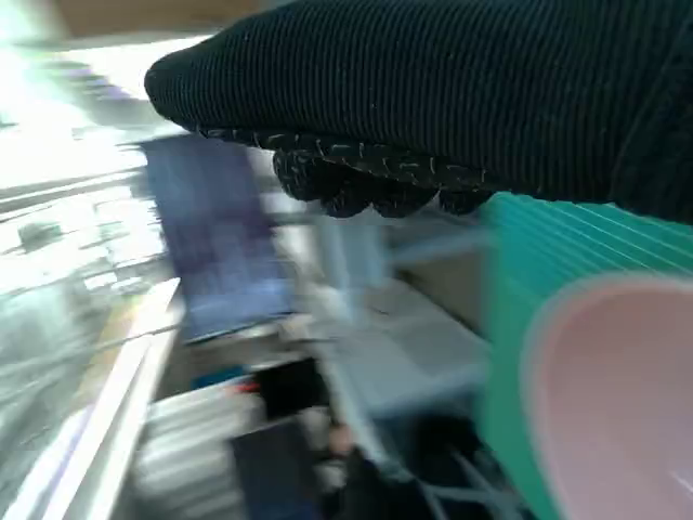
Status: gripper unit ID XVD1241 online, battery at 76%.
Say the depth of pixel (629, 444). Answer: 9.7 in
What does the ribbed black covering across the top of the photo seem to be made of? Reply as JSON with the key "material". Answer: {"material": "fabric"}
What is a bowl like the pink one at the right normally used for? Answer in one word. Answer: Holding
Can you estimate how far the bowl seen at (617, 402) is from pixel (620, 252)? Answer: 4.6 in
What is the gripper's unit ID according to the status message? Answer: It is XVD1241.
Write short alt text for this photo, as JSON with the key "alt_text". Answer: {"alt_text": "A tilted, blurry indoor view with a ribbed black shape across the top, a green surface and a round pink object at the right."}
